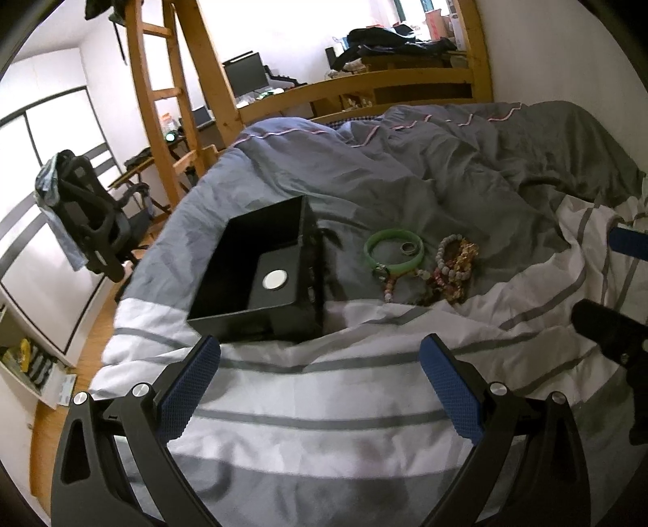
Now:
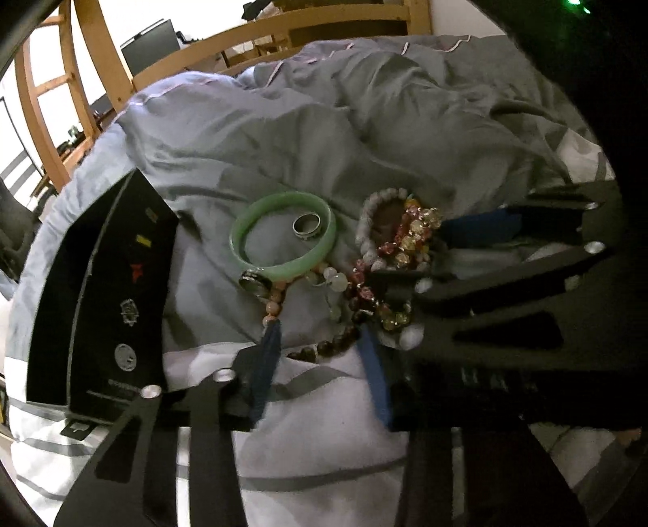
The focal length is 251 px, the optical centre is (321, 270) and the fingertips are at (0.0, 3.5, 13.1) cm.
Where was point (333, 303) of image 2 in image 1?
[422, 285]
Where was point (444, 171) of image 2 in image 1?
[485, 224]
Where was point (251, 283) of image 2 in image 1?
[381, 272]
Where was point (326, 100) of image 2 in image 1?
[416, 170]
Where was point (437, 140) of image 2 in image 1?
[482, 206]
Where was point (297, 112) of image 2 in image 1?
[404, 180]
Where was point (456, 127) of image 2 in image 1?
[494, 199]
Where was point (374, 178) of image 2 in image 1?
[445, 226]
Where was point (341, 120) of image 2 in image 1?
[429, 190]
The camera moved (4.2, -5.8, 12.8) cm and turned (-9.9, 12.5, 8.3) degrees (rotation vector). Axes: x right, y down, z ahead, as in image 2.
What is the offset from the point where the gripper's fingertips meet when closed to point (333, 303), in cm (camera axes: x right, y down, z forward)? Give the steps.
In image 1: (422, 285)
Lens distortion: small
Corrected for the turn = (422, 285) rotated by (9.9, -12.5, -8.3) degrees = (361, 232)
Disparity in y = 232 − 303 = -71 px
Pixels from centre = 232 − 270 = -38 px
Depth = (focal length × move down − pixels from centre × move ahead) ÷ disparity = (251 × (-5.8) − (-38) × 12.8) ÷ (-71) = (-1455.8 − (-486.4)) ÷ (-71) = -969.4 ÷ (-71) = 13.7 cm
Right of the camera = (x − centre x) × depth ÷ focal length = (333 − 321) × 13.7 ÷ 251 = 0.7 cm
Down from the camera = (y − centre y) × depth ÷ focal length = (303 − 270) × 13.7 ÷ 251 = 1.8 cm
Offset = (right, down, depth) − fingertips = (0.7, 1.8, 13.7) − (0.0, 3.5, 13.1) = (0.7, -1.7, 0.6) cm
Between the fingers? maybe
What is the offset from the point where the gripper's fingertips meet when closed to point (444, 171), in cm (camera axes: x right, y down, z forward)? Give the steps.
In image 1: (485, 224)
Lens distortion: too large to triangulate
Depth ≈ 15.5 cm
Right of the camera ≈ 8.9 cm
Down from the camera ≈ -7.1 cm
Offset = (right, down, depth) − fingertips = (8.9, -7.1, 15.5) − (0.0, 3.5, 13.1) = (8.9, -10.6, 2.4) cm
Between the fingers? no
